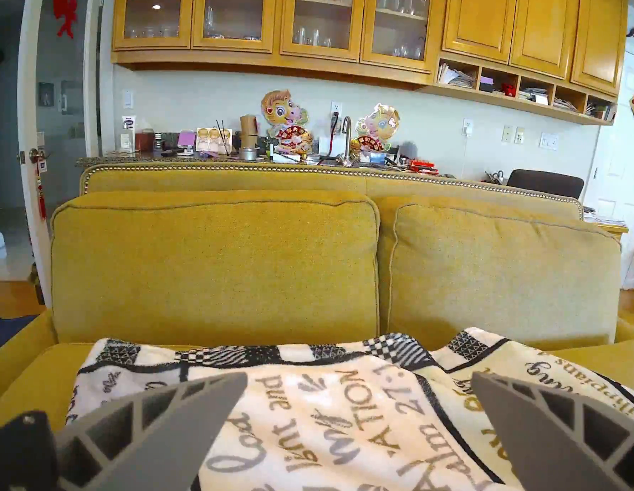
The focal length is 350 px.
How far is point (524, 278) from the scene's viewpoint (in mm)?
670

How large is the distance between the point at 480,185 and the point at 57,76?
7.007ft

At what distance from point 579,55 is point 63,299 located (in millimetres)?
2757

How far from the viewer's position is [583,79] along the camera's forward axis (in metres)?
1.90

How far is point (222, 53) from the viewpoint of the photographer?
1.78m

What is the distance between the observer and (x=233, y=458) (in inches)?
11.81

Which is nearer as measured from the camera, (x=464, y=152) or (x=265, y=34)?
(x=265, y=34)

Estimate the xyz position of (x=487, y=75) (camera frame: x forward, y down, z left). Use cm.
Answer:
(195.3, -103.9, -100.2)

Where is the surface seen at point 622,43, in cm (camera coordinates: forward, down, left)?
(182.4, -140.6, -197.5)

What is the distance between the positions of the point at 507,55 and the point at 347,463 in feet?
7.56

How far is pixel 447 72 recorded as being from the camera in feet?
6.26

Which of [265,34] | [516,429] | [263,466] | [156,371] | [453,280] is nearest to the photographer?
[516,429]

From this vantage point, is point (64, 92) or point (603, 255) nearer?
point (603, 255)

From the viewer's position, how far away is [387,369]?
439mm

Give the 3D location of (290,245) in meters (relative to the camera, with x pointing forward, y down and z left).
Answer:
(0.644, -0.002, 0.049)

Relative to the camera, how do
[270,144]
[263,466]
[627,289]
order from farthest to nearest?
1. [627,289]
2. [270,144]
3. [263,466]

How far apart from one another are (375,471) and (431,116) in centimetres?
232.2

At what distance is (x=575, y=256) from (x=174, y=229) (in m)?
0.84

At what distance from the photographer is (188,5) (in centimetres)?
168.9

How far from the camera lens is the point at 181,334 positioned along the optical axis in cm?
59.8

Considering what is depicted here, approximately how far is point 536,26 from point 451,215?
193.4 centimetres

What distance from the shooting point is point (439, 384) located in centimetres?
40.5

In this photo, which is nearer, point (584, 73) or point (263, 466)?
point (263, 466)
